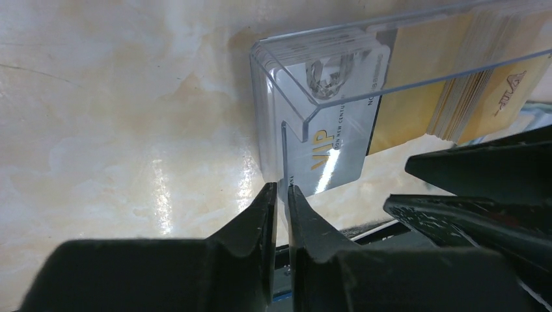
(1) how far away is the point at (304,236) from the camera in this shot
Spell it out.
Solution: Eighty-one millimetres
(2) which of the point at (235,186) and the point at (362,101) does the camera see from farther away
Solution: The point at (235,186)
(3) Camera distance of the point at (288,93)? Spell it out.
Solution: One hundred sixteen millimetres
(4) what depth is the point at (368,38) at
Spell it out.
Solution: One hundred twenty-eight millimetres
